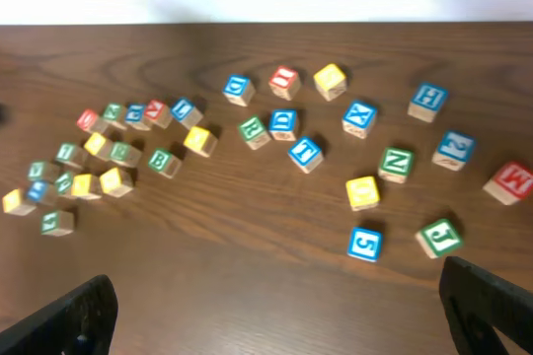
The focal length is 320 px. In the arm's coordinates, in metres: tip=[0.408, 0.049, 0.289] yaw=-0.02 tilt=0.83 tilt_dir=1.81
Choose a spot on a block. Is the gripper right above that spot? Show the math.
Block: at (512, 182)
Spot straight below the gripper: (339, 298)
Offset right in the picture ≈ 0.183 m
Offset up in the picture ≈ 0.109 m
Picture right, in the arm's axes = (cos(yaw), sin(yaw)) = (cos(-0.02), sin(-0.02)) = (1.000, -0.020)
Picture up, in the arm's axes = (-sin(yaw), cos(yaw)) = (0.020, 1.000)
Move = offset right × picture right + offset up × picture up = 0.183 × (1.000, -0.020) + 0.109 × (0.020, 1.000) = (0.185, 0.105) m
Goal = tip + move = (0.408, 0.049) + (0.185, 0.105) = (0.593, 0.154) m
Length of the move = √(0.185² + 0.105²) = 0.213 m
Lined up (within 0.02 m)? 0.213 ≥ 0.02, so no
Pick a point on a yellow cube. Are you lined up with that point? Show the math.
Yellow cube: at (363, 195)
Spot straight below the gripper: (339, 298)
Offset right in the picture ≈ 0.036 m
Offset up in the picture ≈ 0.108 m
Picture right, in the arm's axes = (cos(yaw), sin(yaw)) = (cos(-0.02), sin(-0.02)) = (1.000, -0.020)
Picture up, in the arm's axes = (-sin(yaw), cos(yaw)) = (0.020, 1.000)
Move = offset right × picture right + offset up × picture up = 0.036 × (1.000, -0.020) + 0.108 × (0.020, 1.000) = (0.038, 0.107) m
Goal = tip + move = (0.408, 0.049) + (0.038, 0.107) = (0.446, 0.156) m
Length of the move = √(0.038² + 0.107²) = 0.114 m
Lined up (within 0.02 m)? 0.114 ≥ 0.02, so no
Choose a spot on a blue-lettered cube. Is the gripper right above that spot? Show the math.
Blue-lettered cube: at (429, 98)
Spot straight below the gripper: (339, 298)
Offset right in the picture ≈ 0.122 m
Offset up in the picture ≈ 0.217 m
Picture right, in the arm's axes = (cos(yaw), sin(yaw)) = (cos(-0.02), sin(-0.02)) = (1.000, -0.020)
Picture up, in the arm's axes = (-sin(yaw), cos(yaw)) = (0.020, 1.000)
Move = offset right × picture right + offset up × picture up = 0.122 × (1.000, -0.020) + 0.217 × (0.020, 1.000) = (0.126, 0.215) m
Goal = tip + move = (0.408, 0.049) + (0.126, 0.215) = (0.534, 0.264) m
Length of the move = √(0.126² + 0.215²) = 0.249 m
Lined up (within 0.02 m)? 0.249 ≥ 0.02, so no
